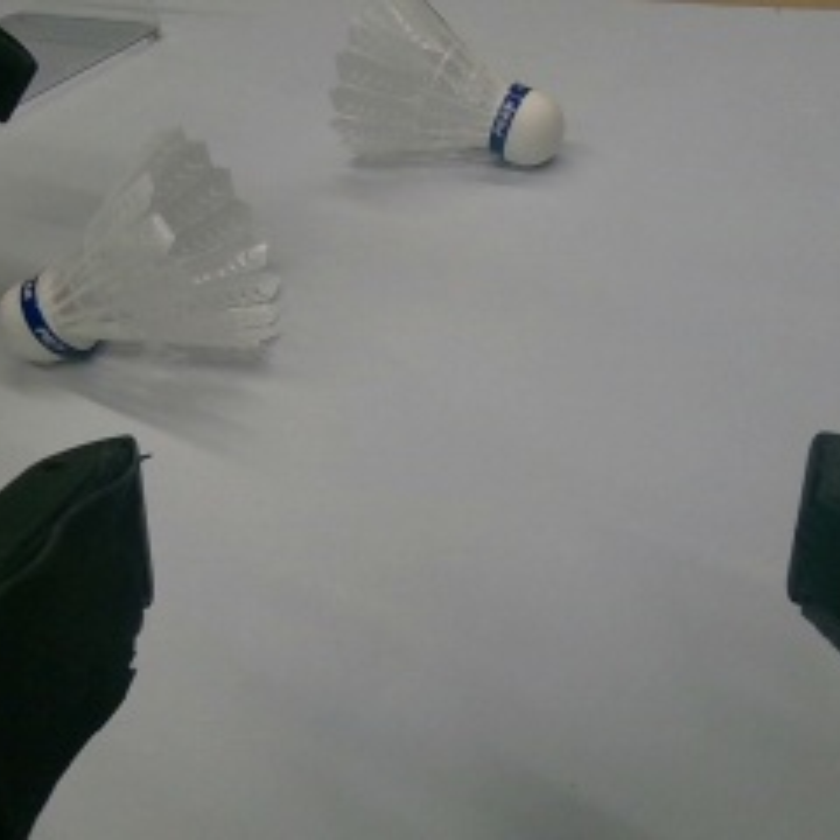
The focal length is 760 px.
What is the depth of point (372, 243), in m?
0.262
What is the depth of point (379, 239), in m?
0.263
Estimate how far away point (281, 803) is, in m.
0.136
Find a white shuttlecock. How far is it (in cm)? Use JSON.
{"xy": [425, 106], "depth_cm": 27.5}
